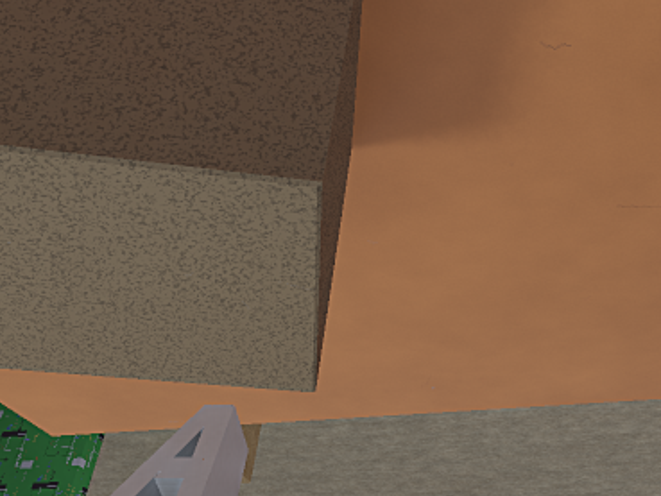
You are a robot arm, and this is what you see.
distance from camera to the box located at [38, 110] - 15.5 cm
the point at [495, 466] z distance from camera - 269.0 cm
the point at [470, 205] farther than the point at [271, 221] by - 13.0 cm
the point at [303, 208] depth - 15.4 cm
